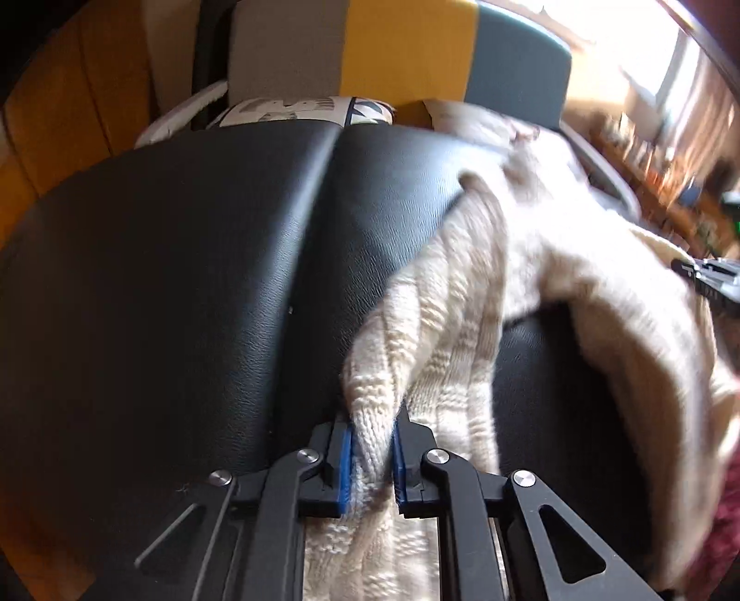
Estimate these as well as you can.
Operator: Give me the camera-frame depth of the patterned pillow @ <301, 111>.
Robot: Roughly 0.502 metres
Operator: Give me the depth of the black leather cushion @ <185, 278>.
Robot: Roughly 0.181 metres
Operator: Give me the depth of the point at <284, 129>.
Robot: Roughly 0.307 metres
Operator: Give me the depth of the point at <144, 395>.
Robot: Roughly 0.136 metres
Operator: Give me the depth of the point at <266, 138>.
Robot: Roughly 0.293 metres
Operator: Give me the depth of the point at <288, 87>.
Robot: Roughly 0.580 metres
